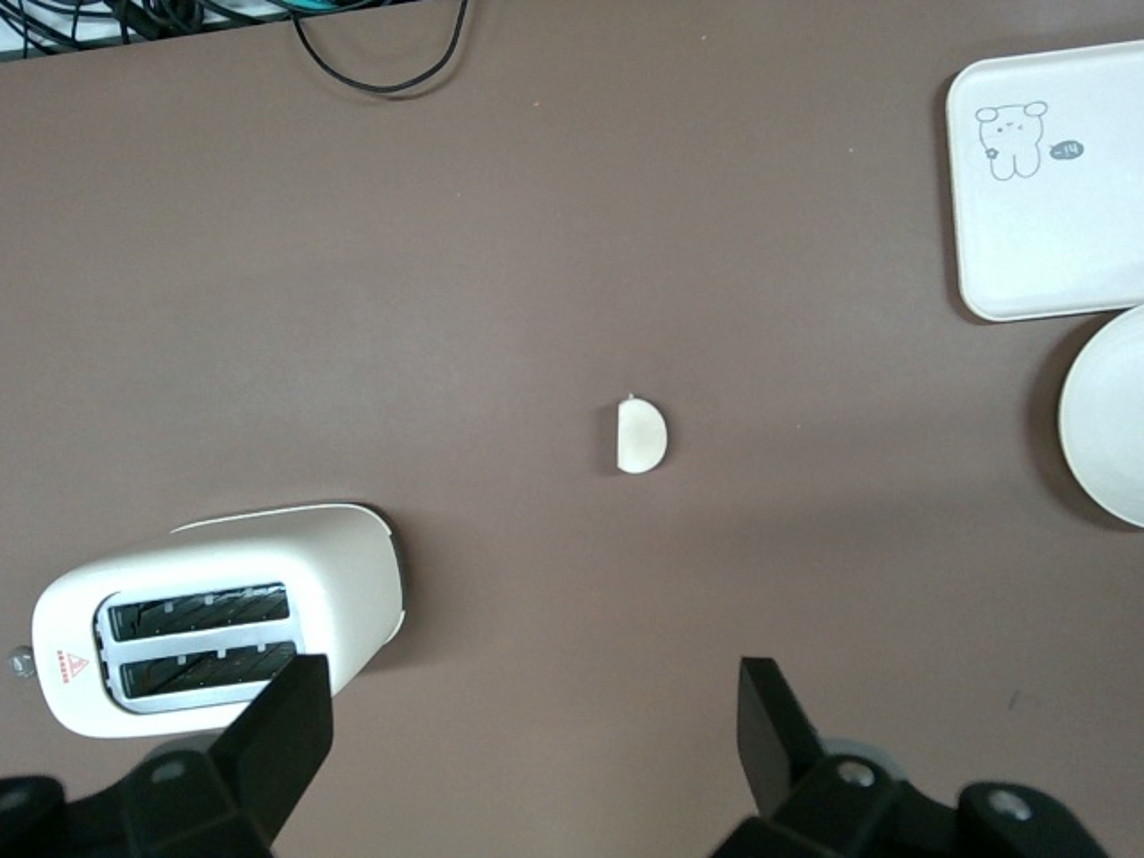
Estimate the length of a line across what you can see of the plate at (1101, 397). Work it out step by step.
True span: about 15.0 cm
Opposite edges: (1101, 329), (1101, 504)
Apparent span = 504 - 329 = 175 px
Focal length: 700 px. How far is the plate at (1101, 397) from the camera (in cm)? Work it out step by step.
Distance from the camera = focal length * true span / apparent span = 700 * 15.0 / 175 = 60.0 cm
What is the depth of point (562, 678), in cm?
63.3
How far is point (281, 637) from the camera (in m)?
0.479
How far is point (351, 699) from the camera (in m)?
0.640
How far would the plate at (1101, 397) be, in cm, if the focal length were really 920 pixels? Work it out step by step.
Distance from the camera = focal length * true span / apparent span = 920 * 15.0 / 175 = 78.9 cm
